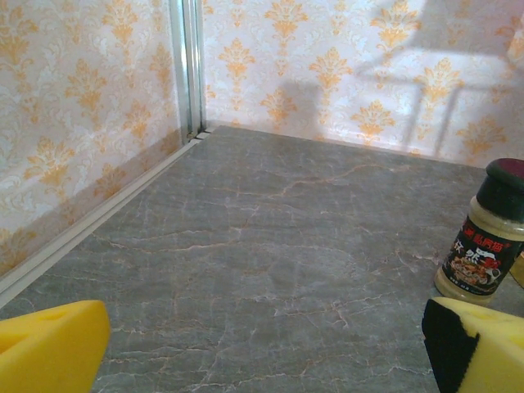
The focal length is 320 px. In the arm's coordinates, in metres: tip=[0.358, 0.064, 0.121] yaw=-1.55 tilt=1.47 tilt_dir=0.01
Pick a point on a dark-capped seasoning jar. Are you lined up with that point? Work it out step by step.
Dark-capped seasoning jar: at (483, 246)
Where the gripper would land if lowered straight down: below the image
Offset right in the image ≈ 0.150 m
Offset up in the image ≈ 0.104 m
Image right, in the arm's axes = (cos(yaw), sin(yaw)) = (cos(-1.55), sin(-1.55)) = (0.021, -1.000)
Image up, in the arm's axes = (-sin(yaw), cos(yaw)) = (1.000, 0.021)
Move = offset right × image right + offset up × image up = 0.150 × (0.021, -1.000) + 0.104 × (1.000, 0.021) = (0.107, -0.148) m
Goal = tip + move = (0.358, 0.064) + (0.107, -0.148) = (0.465, -0.084) m
Length of the move = √(0.107² + (-0.148)²) = 0.183 m
Lined up (within 0.02 m)? 0.183 ≥ 0.02, so no
